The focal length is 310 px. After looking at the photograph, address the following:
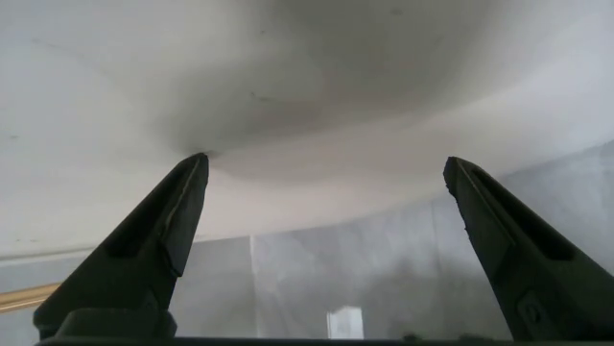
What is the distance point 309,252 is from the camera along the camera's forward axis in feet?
2.786

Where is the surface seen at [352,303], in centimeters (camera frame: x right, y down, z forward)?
(11.7, 32.4, 77.3)

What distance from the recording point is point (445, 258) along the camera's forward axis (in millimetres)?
635

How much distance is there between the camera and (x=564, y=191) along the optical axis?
0.501 meters

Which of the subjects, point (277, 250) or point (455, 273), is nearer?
point (455, 273)

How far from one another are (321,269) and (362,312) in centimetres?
14.4

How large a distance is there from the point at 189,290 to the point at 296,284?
11.18 inches

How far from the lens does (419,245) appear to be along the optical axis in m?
0.654

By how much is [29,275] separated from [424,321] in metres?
0.726

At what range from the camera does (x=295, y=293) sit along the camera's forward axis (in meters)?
0.883

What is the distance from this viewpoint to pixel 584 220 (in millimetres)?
486

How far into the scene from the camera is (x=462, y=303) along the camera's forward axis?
0.620m

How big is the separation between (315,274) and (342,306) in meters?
0.105

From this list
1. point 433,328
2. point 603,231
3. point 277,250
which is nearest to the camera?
point 603,231

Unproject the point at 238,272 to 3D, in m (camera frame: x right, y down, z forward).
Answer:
(-0.194, 0.291, 0.908)

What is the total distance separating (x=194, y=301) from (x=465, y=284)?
632 millimetres

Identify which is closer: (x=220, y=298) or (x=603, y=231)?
(x=603, y=231)

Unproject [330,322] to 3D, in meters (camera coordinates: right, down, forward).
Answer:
(0.066, 0.390, 0.812)

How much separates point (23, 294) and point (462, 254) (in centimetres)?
75.0

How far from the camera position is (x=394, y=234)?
685 mm

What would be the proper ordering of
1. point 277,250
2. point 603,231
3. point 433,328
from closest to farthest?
point 603,231 → point 433,328 → point 277,250

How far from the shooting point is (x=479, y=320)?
60.1cm
